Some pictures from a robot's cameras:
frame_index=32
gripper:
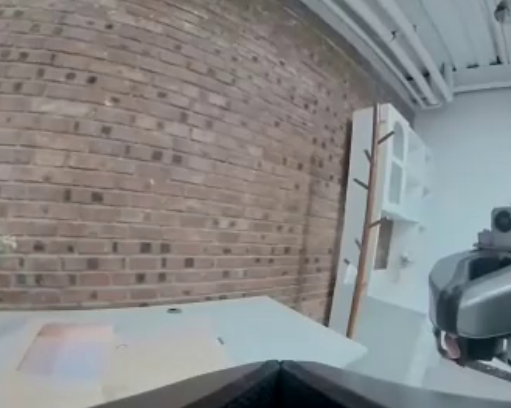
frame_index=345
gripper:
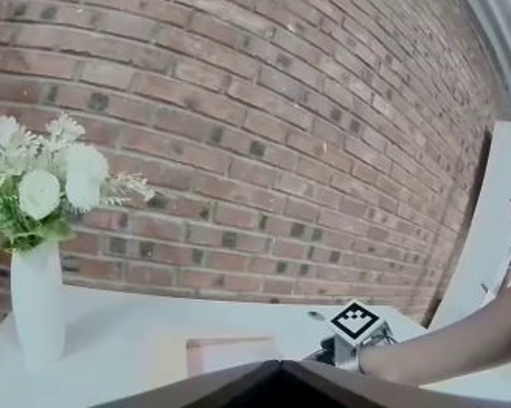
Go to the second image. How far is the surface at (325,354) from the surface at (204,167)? approx. 17.9 inches
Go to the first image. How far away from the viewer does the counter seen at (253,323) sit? approx. 30.4 inches
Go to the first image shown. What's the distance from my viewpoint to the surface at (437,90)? approx. 75.1 inches
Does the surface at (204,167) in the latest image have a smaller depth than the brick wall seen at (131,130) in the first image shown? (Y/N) Y
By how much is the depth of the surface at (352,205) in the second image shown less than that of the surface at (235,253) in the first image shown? 13.6 inches
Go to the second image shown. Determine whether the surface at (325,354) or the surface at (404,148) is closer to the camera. the surface at (325,354)
